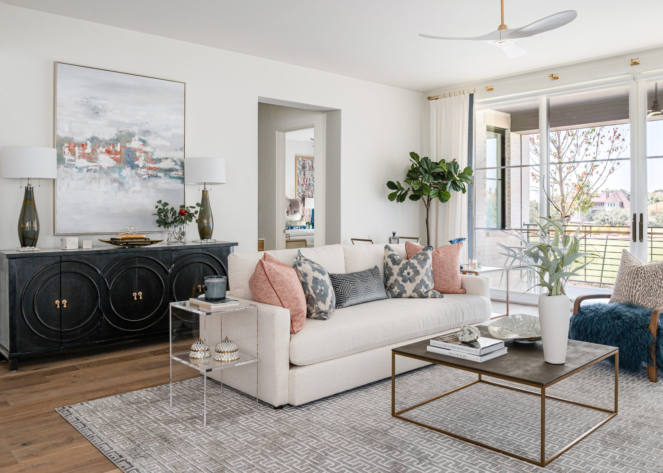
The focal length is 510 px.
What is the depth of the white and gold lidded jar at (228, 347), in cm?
287.9
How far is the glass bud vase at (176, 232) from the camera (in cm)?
484.8
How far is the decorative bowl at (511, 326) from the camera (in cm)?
304.3
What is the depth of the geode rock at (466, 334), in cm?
268.8
